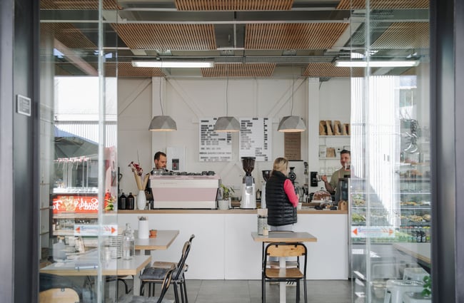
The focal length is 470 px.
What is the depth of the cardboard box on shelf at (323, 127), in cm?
965.6
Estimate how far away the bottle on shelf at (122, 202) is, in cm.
680.5
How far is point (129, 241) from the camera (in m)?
3.85
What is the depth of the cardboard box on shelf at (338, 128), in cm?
968.0
